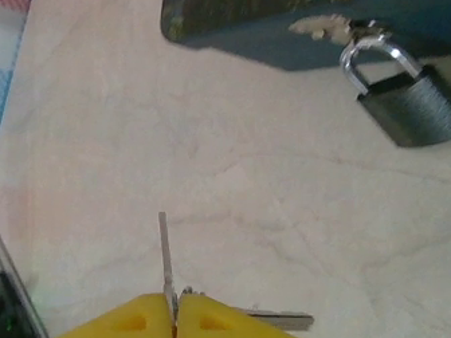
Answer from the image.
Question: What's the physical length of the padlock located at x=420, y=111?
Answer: Looks like 0.050 meters.

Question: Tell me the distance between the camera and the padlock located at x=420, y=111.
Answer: The padlock located at x=420, y=111 sits about 0.189 meters away.

